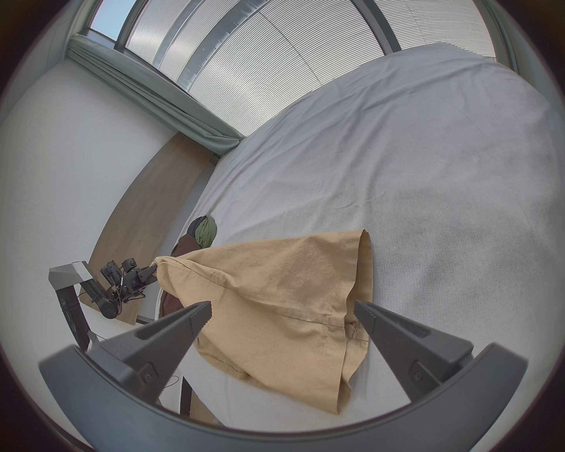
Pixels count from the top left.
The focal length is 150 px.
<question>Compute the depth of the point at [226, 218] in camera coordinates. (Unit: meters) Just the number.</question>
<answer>0.527</answer>
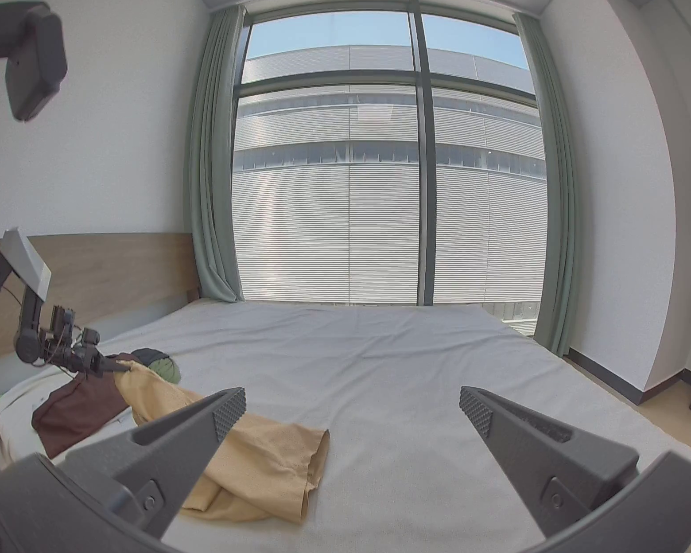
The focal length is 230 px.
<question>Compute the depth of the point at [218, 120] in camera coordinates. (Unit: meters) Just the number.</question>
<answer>1.282</answer>
